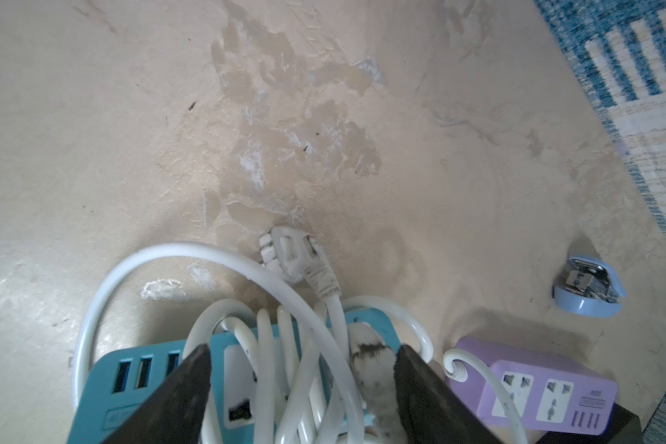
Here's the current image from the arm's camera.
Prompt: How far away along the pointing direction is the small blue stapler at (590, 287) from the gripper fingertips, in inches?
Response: Around 4.5in

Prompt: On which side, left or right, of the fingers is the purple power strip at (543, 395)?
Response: Right

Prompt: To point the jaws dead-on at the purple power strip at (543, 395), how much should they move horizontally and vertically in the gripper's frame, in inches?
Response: Right 7.7in / down 4.9in

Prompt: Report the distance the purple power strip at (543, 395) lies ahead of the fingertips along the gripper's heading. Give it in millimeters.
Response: Around 65mm

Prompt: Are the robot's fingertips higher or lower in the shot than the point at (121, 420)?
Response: Higher

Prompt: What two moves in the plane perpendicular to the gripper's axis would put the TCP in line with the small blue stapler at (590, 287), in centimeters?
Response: Right 25.2cm / down 6.0cm

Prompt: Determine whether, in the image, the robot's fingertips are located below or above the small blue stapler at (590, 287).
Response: Below

